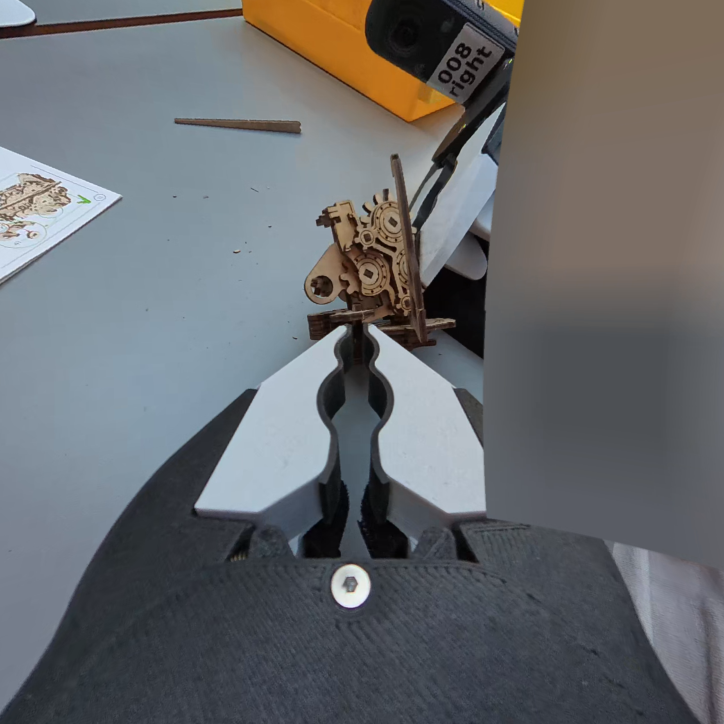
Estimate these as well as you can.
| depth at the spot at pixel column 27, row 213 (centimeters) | 19.2 |
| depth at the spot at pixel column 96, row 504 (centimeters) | 13.2 |
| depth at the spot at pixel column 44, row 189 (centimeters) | 20.4 |
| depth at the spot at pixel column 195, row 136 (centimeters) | 26.6 |
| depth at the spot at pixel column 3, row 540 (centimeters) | 12.1 |
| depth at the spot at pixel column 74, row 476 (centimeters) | 13.5 |
